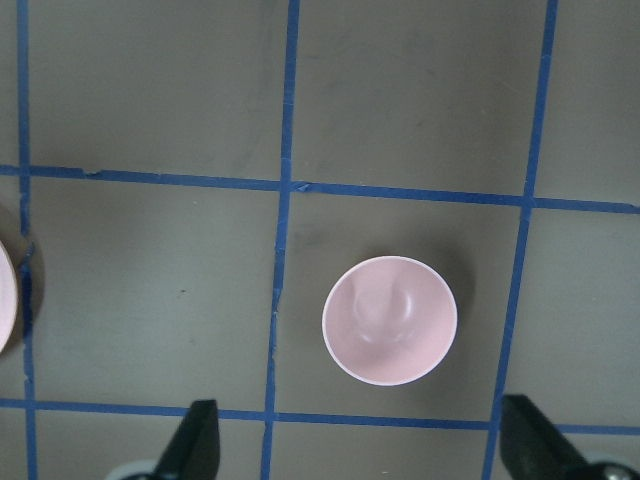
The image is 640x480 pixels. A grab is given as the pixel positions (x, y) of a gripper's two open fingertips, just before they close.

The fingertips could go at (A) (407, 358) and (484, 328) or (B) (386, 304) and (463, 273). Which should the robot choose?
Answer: B

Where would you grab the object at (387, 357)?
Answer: [[402, 302], [451, 277]]

